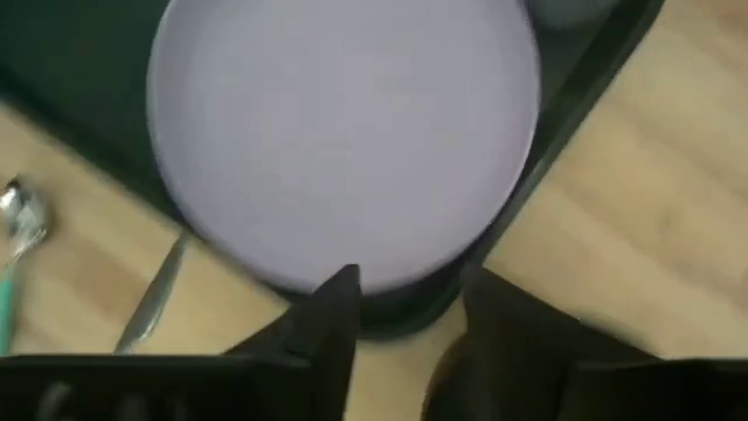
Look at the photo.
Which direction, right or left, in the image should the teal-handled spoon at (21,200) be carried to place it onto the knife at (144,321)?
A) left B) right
B
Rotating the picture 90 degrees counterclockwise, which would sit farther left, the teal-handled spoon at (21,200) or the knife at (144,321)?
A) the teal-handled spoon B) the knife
A
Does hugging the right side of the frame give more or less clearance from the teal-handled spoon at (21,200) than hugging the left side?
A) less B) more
B
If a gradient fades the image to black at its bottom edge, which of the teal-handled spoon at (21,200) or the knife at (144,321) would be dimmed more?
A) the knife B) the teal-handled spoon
A
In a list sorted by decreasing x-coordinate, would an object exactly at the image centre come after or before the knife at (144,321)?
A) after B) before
B
